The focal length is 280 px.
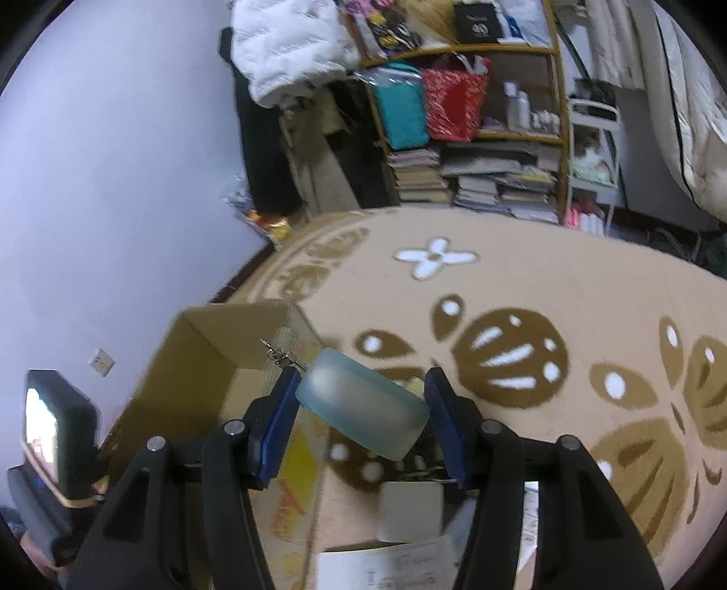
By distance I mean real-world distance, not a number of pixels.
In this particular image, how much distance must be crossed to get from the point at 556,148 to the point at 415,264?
85.1 centimetres

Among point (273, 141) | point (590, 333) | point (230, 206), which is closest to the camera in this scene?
point (590, 333)

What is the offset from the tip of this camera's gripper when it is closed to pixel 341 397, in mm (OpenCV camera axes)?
(-9, -1, -30)

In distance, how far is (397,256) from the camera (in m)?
0.388

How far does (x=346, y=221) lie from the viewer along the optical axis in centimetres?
53.9

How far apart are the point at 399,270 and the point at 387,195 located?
88.0 centimetres

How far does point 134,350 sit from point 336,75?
1.221 meters

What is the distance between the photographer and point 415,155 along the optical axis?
916 millimetres

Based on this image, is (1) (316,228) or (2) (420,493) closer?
(2) (420,493)

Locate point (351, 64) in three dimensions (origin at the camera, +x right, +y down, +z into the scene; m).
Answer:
(-0.041, -0.756, 0.654)

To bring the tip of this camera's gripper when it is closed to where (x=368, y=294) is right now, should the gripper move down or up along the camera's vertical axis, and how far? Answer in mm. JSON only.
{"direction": "up", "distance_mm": 45}

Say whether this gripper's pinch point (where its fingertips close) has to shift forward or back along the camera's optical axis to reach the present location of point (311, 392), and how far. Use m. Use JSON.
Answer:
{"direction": "back", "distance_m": 0.026}

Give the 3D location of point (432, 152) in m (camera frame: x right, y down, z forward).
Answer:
(0.249, -0.538, 0.889)

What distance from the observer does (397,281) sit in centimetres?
35.1

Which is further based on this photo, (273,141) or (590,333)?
(273,141)

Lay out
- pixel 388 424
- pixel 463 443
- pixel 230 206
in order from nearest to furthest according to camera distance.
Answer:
pixel 463 443 → pixel 388 424 → pixel 230 206

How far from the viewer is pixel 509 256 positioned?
32.9 cm

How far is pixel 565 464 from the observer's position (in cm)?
5.4

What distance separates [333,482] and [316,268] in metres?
0.315

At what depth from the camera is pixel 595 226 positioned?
0.775 metres

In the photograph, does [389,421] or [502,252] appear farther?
[502,252]

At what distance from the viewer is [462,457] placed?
6.6 cm

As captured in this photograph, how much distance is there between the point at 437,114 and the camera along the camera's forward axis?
2.413 ft

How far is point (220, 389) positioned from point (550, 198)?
1.153 metres

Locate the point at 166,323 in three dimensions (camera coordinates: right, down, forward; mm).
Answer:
(-813, 91, 943)

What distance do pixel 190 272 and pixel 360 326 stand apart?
100.8 centimetres

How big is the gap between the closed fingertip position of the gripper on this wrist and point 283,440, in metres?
0.054
